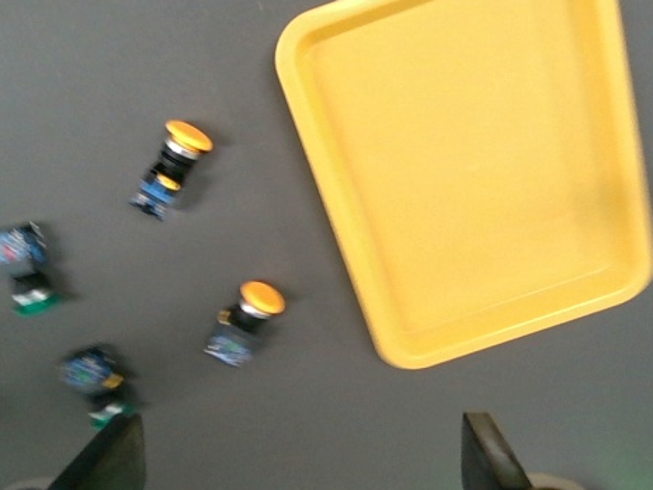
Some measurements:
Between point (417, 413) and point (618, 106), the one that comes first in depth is point (618, 106).
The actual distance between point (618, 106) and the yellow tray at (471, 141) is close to 122 mm.
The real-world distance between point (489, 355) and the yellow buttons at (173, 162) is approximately 360 mm.
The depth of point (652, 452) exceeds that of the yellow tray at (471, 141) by 134 mm.
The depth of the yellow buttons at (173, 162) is 442 mm.
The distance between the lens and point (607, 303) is 507 mm.
